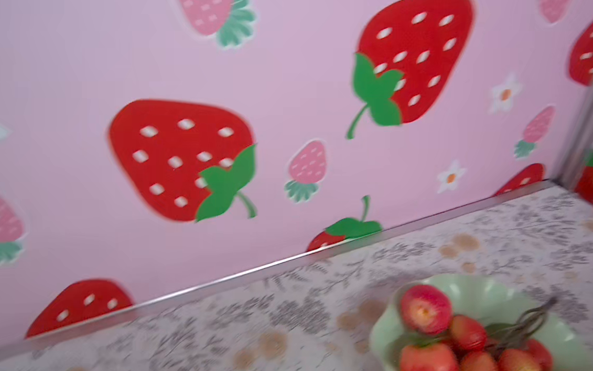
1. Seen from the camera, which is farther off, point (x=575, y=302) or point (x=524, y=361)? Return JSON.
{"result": "point (x=575, y=302)"}
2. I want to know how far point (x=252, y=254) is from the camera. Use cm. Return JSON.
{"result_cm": 55.2}
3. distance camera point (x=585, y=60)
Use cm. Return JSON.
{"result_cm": 61.6}
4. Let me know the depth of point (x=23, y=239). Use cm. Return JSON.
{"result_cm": 42.2}
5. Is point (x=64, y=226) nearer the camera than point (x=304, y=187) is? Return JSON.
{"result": true}
